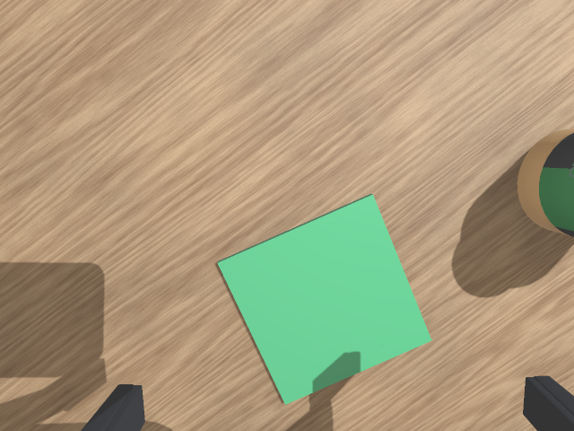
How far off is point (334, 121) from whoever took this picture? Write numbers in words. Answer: eighteen centimetres
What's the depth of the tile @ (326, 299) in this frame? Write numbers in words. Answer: nineteen centimetres
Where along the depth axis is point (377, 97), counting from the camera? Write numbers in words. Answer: eighteen centimetres
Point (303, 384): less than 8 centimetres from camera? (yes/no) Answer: no
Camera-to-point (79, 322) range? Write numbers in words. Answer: nineteen centimetres
